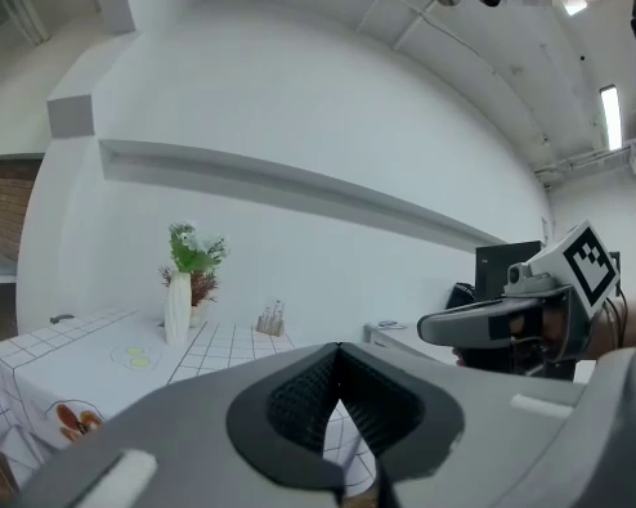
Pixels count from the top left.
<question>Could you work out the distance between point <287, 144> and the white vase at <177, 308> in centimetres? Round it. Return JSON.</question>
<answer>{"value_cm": 80}</answer>
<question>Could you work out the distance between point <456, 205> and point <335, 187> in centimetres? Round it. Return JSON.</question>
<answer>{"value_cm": 93}</answer>
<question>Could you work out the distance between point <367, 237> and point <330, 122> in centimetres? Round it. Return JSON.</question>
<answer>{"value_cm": 68}</answer>
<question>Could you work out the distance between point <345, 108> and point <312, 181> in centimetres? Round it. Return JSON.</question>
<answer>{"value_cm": 51}</answer>
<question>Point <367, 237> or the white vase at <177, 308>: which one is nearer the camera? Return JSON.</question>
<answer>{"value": "white vase at <177, 308>"}</answer>
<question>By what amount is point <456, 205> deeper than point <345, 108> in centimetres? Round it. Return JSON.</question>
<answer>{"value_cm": 21}</answer>
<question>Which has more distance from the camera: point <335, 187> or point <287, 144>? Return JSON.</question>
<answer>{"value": "point <335, 187>"}</answer>
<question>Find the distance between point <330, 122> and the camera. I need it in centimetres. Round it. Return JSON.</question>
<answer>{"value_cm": 94}</answer>
